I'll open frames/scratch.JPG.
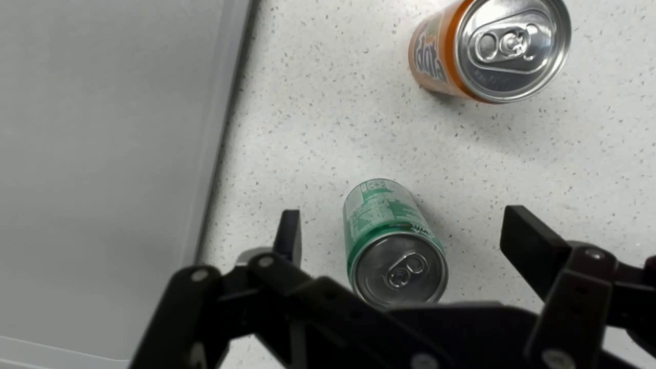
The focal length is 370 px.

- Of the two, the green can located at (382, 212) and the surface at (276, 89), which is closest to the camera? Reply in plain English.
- It looks like the green can located at (382, 212) is nearer.
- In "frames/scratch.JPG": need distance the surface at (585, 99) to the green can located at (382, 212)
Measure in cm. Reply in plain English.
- It comes to 18.9 cm.
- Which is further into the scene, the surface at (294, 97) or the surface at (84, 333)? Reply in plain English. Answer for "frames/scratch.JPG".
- It's the surface at (84, 333).
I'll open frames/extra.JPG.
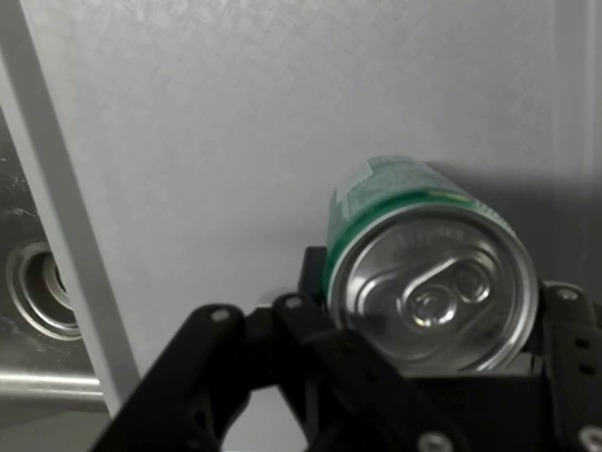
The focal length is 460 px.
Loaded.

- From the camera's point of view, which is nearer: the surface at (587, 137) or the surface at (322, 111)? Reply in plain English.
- The surface at (587, 137).
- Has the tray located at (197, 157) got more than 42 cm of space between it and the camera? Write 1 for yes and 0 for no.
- 0
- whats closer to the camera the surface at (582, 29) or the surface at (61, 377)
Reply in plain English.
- The surface at (582, 29), it seems.
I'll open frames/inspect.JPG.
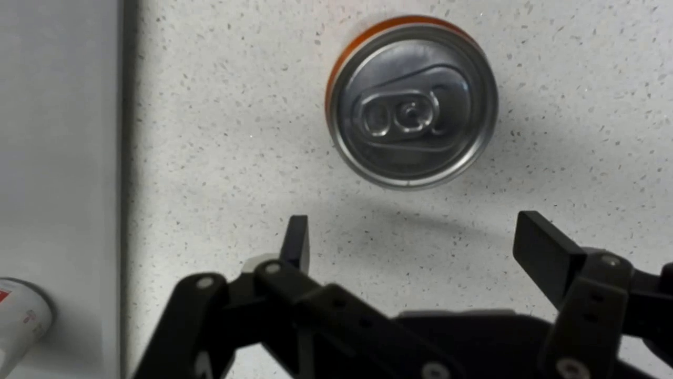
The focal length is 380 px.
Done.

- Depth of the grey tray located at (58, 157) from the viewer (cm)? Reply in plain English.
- It's roughly 24.2 cm from the lens.
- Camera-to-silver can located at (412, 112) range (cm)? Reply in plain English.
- Somewhere near 12.2 cm.
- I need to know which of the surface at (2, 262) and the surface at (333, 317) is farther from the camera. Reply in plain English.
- The surface at (2, 262) is more distant.
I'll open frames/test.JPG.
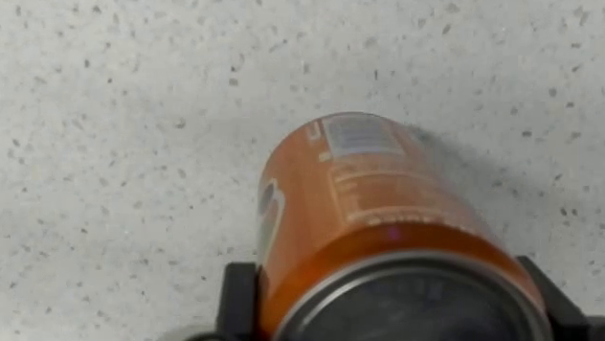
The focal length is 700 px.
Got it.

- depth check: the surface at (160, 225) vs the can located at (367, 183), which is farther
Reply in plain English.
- The surface at (160, 225), I'd say.
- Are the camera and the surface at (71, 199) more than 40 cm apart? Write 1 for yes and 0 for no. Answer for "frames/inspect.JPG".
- 0
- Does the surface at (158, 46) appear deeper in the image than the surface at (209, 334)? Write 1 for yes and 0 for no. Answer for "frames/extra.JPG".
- 1
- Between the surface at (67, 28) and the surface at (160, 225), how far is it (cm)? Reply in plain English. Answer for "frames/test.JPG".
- Best guess: 7.5 cm.
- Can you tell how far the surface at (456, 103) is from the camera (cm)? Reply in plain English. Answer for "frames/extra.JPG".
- It's 21.6 cm away.
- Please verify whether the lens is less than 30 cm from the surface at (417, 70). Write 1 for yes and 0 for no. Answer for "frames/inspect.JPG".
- 1
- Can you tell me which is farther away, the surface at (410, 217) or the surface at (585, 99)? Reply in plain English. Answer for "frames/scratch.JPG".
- The surface at (585, 99) is deeper.
